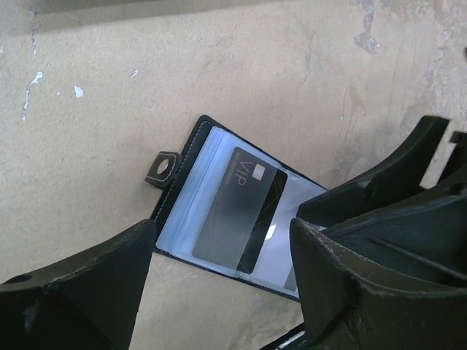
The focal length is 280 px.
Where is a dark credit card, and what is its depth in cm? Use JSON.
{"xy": [232, 235], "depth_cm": 21.1}
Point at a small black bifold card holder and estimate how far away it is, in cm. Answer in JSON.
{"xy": [229, 202], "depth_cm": 21.0}
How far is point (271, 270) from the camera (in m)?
0.231
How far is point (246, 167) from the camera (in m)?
0.215
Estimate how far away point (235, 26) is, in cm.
22.1
